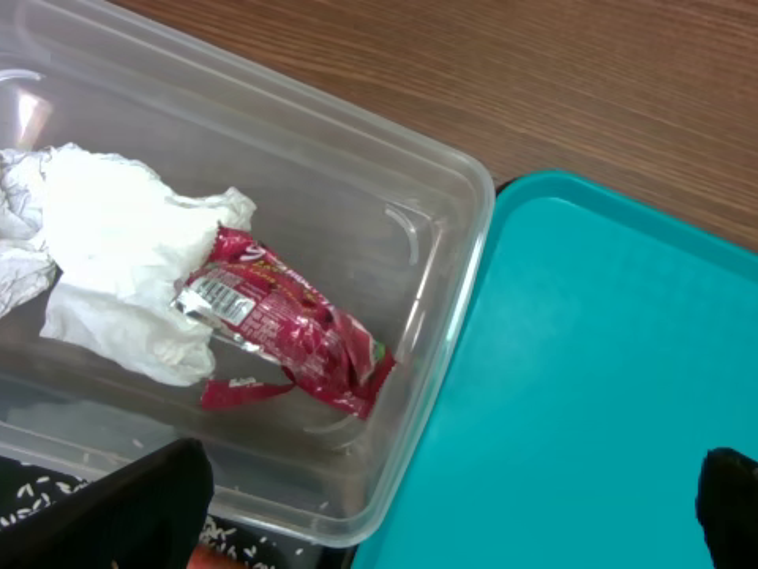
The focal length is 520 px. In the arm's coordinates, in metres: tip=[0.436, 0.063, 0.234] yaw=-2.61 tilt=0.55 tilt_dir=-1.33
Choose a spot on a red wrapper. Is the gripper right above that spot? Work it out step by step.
Red wrapper: pixel (245, 293)
Where the gripper would land: (390, 364)
Offset right in the image ~ -0.074 m
Offset up in the image ~ 0.040 m
Image right, in the arm's axes = (cos(yaw), sin(yaw)) = (cos(-2.61), sin(-2.61)) = (-0.862, -0.507)
Image up, in the arm's axes = (-sin(yaw), cos(yaw)) = (0.507, -0.862)
Move = offset right * image right + offset up * image up = -0.074 * (-0.862, -0.507) + 0.040 * (0.507, -0.862) = (0.084, 0.003) m
Target = tip + move = (0.436, 0.063) + (0.084, 0.003) = (0.520, 0.066) m
Length of the move = sqrt(0.084**2 + 0.003**2) = 0.084 m
Lined up (within 0.02 m)? 0.084 >= 0.02, so no
